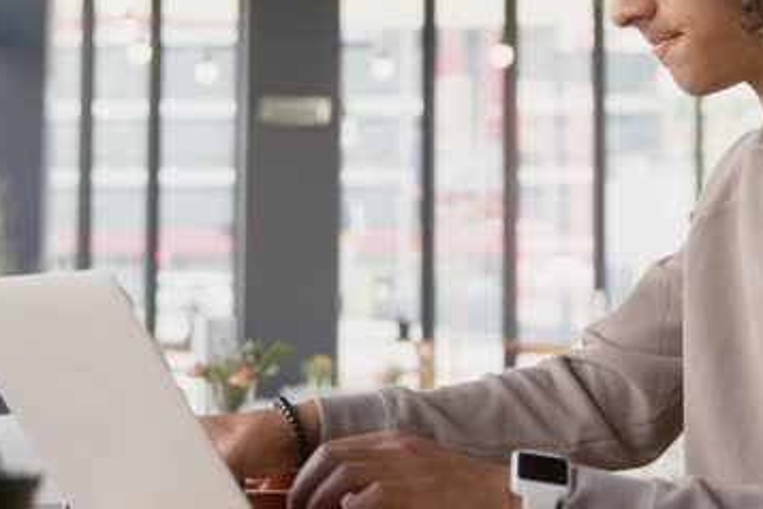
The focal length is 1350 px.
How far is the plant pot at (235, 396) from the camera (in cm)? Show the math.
Opposite edges: (211, 398), (254, 396)
Physical size ≈ 14.1 cm
Size in pixels = √((254 − 211)² + (398 − 396)²) = 43 px
Distance = focal length × physical size / size in pixels = 1350 × 14.1 / 43 = 442.7 cm
